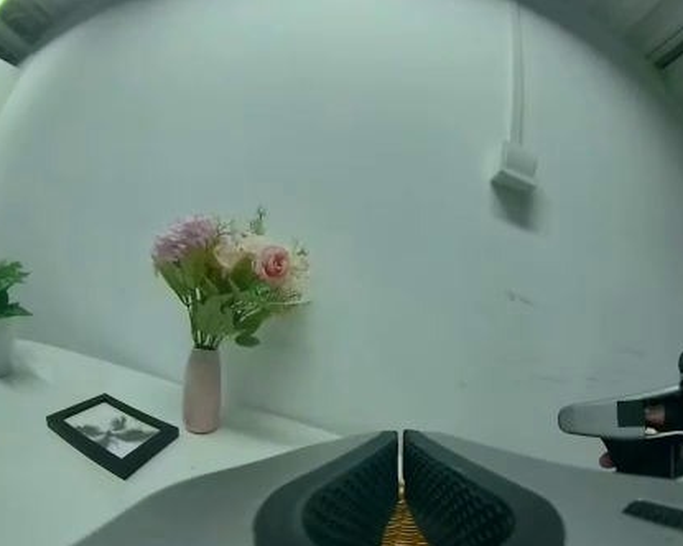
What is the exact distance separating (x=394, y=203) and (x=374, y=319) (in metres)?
0.226

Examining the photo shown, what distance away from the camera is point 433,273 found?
0.444 metres

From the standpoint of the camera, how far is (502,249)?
440mm

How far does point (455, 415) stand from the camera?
400 mm

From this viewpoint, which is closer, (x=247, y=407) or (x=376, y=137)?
(x=247, y=407)

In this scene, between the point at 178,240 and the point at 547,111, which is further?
the point at 547,111

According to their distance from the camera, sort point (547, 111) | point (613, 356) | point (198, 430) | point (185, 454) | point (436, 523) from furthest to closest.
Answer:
point (547, 111) > point (613, 356) > point (198, 430) > point (185, 454) > point (436, 523)

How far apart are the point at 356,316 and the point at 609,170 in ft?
2.679

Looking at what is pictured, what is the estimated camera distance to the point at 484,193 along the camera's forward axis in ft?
1.507

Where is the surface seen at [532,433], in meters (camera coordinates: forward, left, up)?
(0.372, -0.409, -0.350)

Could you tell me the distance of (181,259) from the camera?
29.2cm

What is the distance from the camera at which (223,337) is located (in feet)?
1.180

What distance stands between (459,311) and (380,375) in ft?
0.637

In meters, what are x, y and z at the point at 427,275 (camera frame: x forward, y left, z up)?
(0.445, -0.157, -0.002)

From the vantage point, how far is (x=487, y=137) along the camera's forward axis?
477 mm

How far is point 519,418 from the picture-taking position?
1.253 feet

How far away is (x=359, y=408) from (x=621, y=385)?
70.6 cm

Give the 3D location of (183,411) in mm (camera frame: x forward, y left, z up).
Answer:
(325, 249, -196)

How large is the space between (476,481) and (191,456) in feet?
1.223

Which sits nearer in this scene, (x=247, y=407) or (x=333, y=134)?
(x=247, y=407)

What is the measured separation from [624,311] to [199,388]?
3.091 ft

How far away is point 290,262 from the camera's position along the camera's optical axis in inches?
12.19

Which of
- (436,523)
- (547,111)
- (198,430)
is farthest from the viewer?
(547,111)
